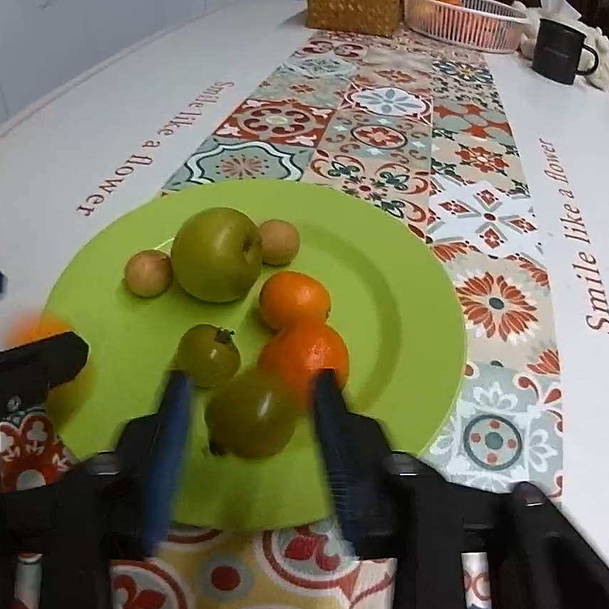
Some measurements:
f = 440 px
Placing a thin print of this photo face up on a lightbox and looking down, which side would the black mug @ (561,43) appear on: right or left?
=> right
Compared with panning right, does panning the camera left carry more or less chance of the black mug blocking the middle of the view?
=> less
